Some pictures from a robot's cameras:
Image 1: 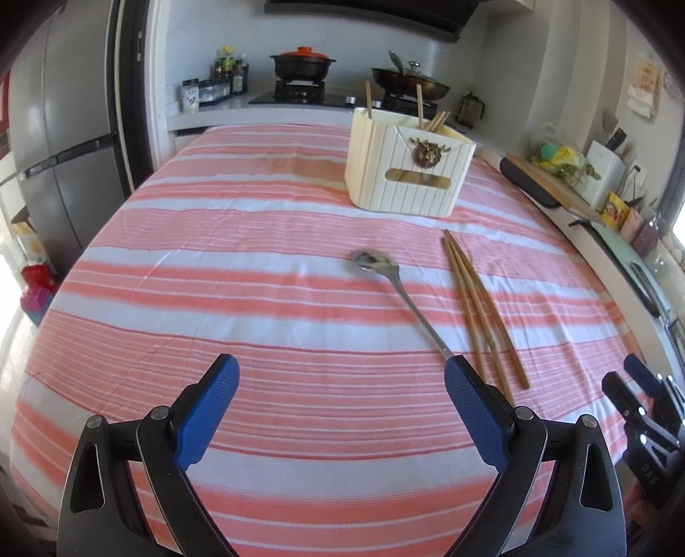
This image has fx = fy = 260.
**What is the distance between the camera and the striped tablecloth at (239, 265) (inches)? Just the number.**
9.7

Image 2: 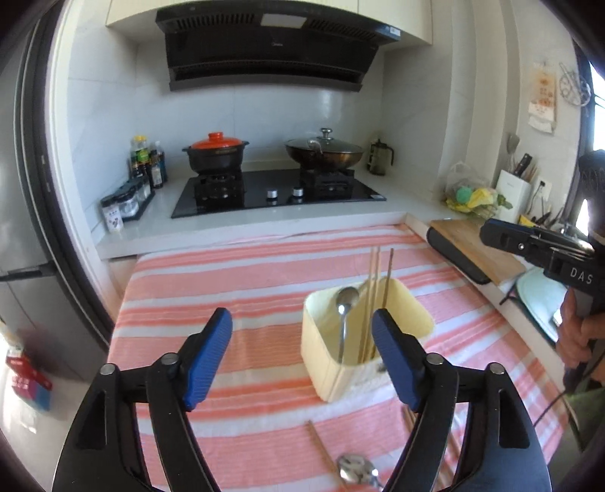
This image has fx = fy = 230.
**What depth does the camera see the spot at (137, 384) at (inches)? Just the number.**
2.5

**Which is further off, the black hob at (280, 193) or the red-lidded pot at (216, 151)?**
black hob

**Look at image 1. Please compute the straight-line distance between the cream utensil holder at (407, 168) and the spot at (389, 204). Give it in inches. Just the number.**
2.3

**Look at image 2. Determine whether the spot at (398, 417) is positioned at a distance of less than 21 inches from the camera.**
yes

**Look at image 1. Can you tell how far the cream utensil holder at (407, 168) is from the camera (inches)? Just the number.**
12.1

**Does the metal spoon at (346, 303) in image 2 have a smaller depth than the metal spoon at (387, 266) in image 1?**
no

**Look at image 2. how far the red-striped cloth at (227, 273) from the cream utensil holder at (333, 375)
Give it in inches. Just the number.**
14.3

